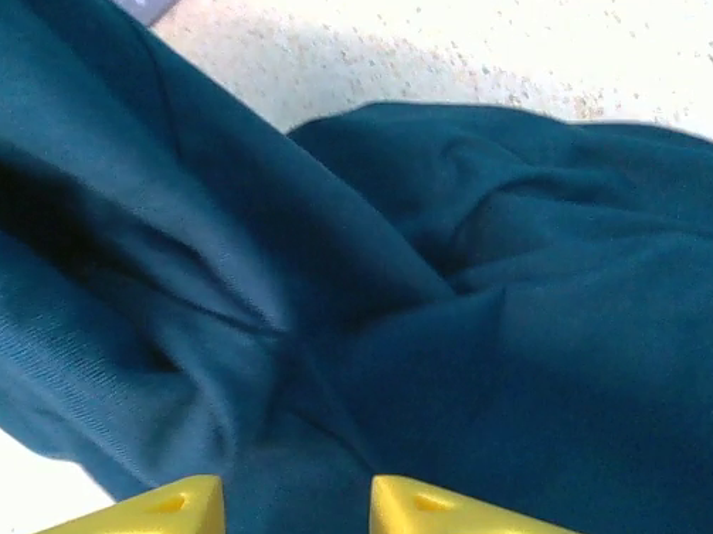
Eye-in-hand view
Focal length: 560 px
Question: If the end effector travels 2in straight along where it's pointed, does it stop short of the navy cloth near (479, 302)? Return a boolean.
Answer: True

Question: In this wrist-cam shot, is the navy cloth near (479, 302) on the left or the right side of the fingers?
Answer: It's right for the navy cloth near (479, 302).

